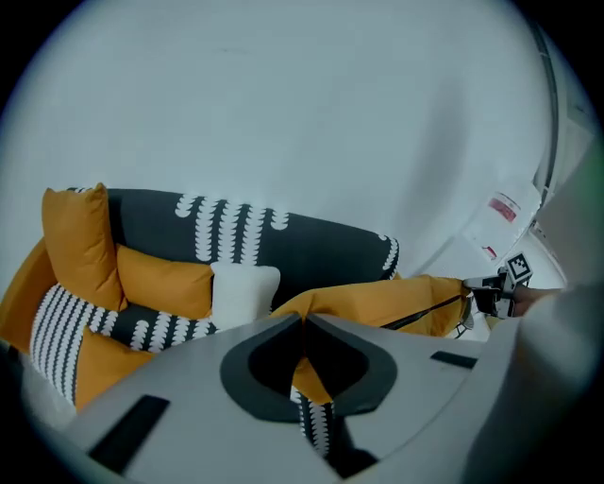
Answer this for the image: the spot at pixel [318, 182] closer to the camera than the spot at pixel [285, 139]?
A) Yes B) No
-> B
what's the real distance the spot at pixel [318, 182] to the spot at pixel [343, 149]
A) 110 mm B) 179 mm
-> A
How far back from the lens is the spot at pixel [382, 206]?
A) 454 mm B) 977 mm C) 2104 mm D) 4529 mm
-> A
